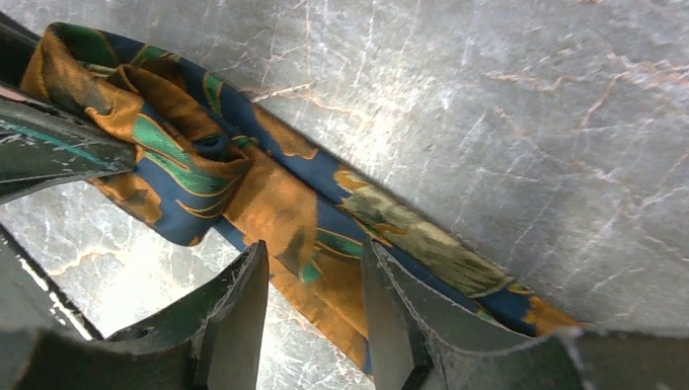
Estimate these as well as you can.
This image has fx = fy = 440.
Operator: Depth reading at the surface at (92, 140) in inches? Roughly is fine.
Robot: 5 in
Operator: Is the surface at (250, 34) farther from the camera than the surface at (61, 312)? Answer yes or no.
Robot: no
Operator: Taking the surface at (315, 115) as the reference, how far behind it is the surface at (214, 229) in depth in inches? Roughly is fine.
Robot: 1 in
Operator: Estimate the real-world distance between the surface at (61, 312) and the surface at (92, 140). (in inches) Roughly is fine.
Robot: 6 in
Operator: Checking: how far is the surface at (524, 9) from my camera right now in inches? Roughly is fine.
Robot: 5 in
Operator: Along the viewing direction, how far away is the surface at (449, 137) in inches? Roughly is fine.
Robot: 6 in
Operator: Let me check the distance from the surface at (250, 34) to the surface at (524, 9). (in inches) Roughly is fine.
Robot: 4 in
